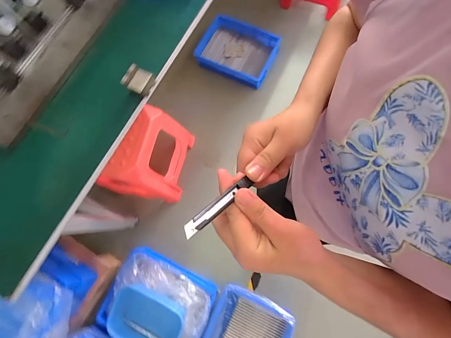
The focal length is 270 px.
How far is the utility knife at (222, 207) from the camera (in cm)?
22.0
